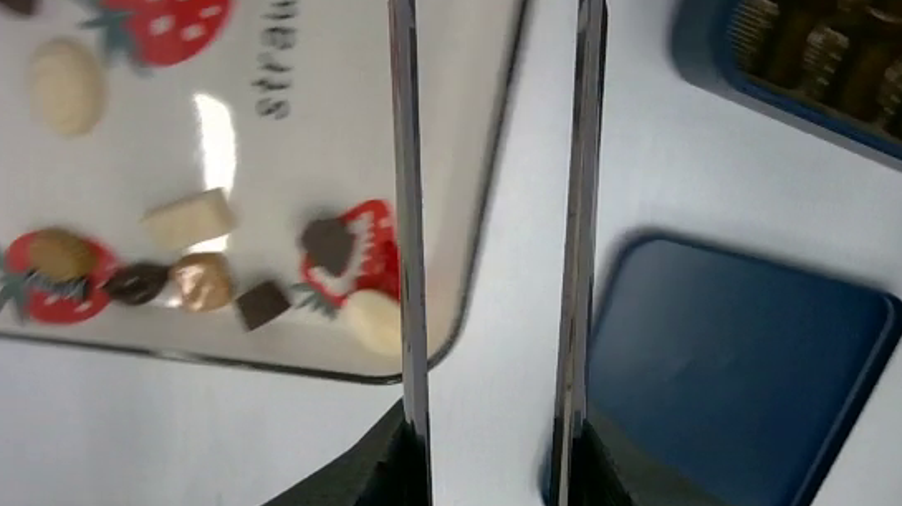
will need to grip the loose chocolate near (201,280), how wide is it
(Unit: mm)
25 millimeters

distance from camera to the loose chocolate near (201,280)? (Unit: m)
0.308 meters

